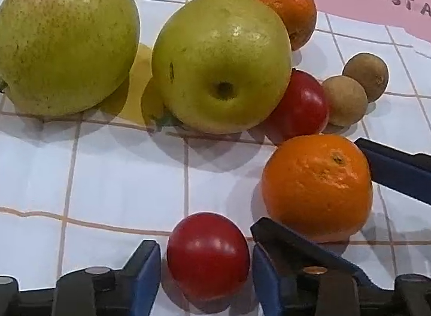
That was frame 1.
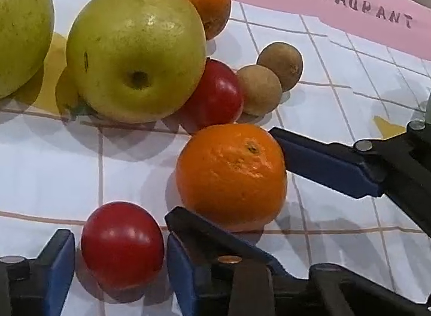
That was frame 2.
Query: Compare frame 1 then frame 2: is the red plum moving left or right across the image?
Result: left
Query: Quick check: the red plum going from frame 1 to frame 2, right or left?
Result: left
